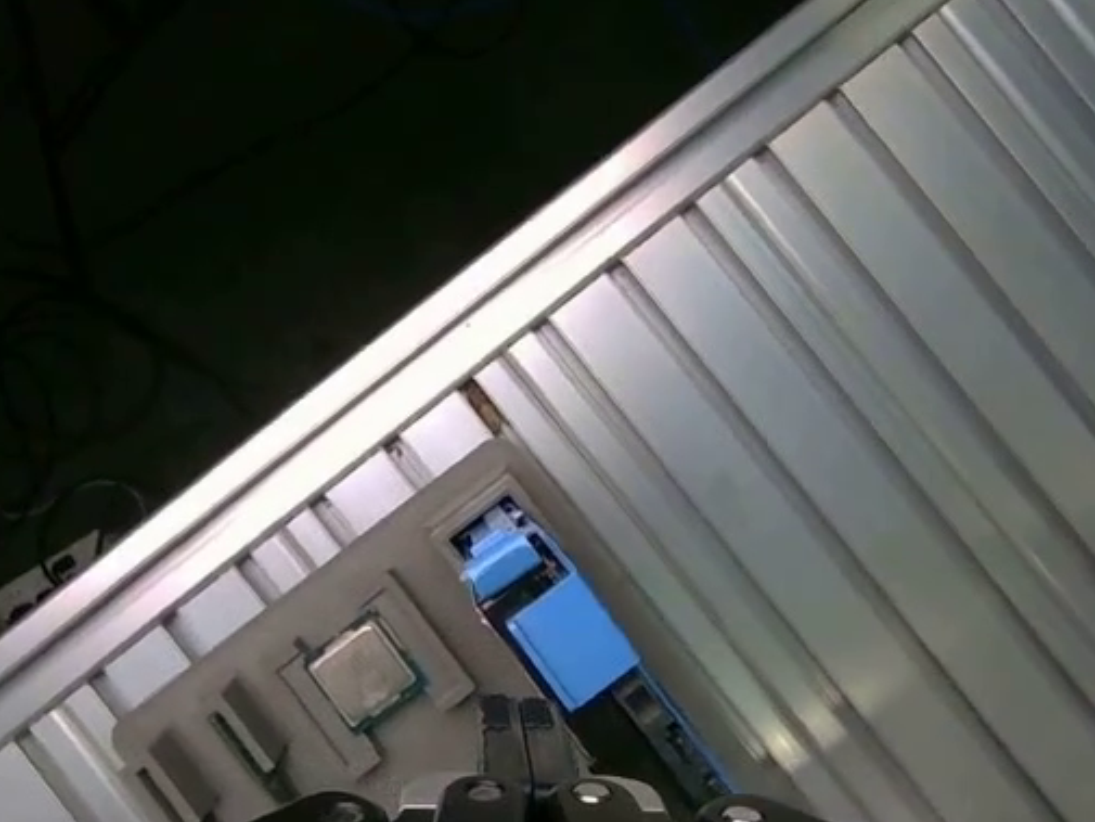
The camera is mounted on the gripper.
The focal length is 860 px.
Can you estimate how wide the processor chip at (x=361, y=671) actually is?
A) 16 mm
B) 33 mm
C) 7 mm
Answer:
B
